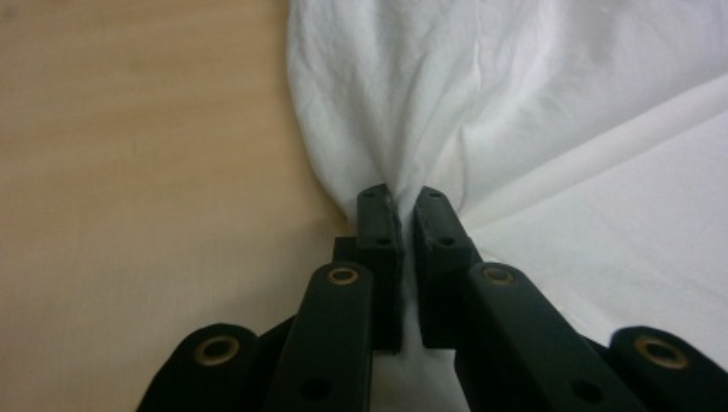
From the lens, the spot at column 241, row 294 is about 4.1 inches away.
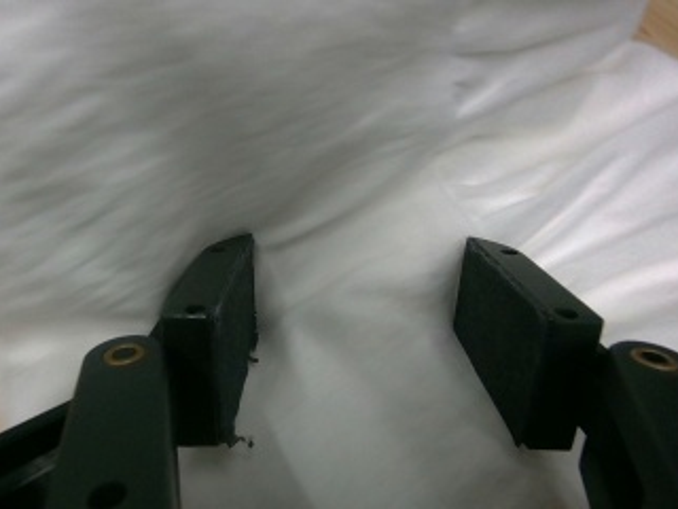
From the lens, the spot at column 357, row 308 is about 4.9 inches away.
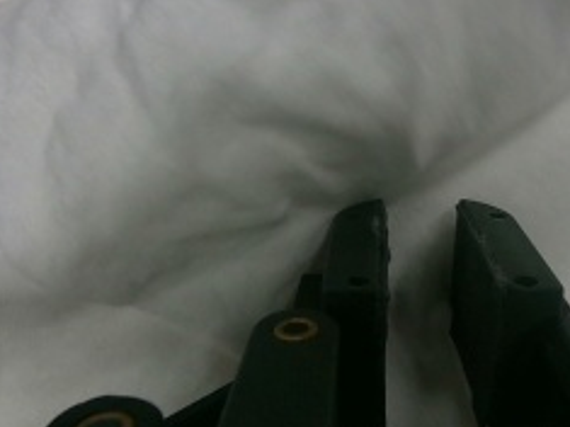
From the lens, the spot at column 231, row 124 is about 5.0 inches away.
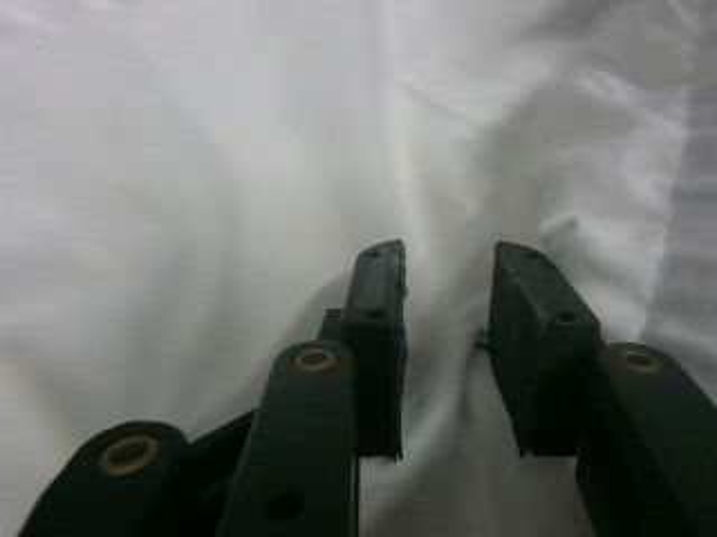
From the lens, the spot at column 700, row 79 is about 6.9 inches away.
